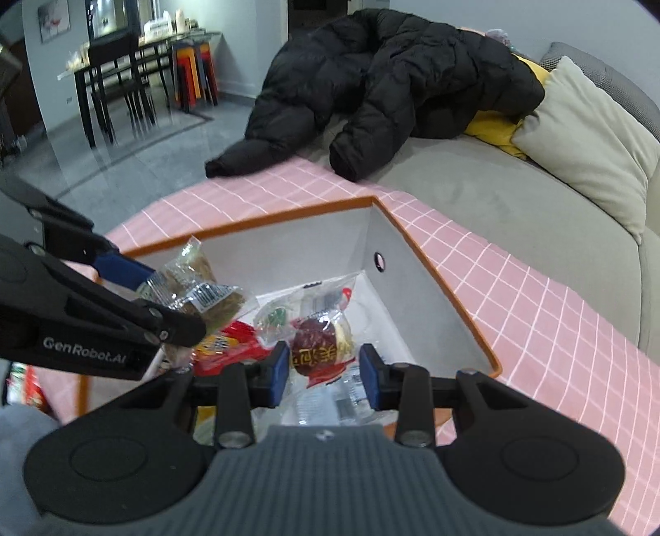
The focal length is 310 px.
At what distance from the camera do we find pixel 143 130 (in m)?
1.967

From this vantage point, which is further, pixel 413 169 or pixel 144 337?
pixel 413 169

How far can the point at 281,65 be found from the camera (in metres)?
0.569

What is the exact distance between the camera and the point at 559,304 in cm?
36.1

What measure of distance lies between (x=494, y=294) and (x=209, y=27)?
2.858m

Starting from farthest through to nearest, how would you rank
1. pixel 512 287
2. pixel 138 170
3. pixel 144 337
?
pixel 138 170 > pixel 512 287 > pixel 144 337

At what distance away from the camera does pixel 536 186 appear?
1.817ft

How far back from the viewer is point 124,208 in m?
1.215

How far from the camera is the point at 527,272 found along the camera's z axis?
0.399 metres

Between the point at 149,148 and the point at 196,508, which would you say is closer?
the point at 196,508

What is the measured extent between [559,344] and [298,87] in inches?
25.71

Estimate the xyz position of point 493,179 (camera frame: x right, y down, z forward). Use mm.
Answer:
(356, -209, 565)

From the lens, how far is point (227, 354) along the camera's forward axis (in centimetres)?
27.2

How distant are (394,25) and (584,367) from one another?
88.3cm

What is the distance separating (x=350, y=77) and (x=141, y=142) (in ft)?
6.387

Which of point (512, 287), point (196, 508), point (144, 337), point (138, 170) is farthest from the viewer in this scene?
point (138, 170)

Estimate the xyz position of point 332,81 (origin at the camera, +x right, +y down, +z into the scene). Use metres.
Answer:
(0.013, -0.402, 0.540)

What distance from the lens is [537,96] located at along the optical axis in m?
0.491

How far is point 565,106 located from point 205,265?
35.34 inches

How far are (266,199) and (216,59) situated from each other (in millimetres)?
2441

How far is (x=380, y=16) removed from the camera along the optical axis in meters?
0.640

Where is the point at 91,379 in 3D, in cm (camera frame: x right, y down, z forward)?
(-18.5, 8.1, 18.2)

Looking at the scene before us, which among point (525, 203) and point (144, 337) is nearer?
point (144, 337)
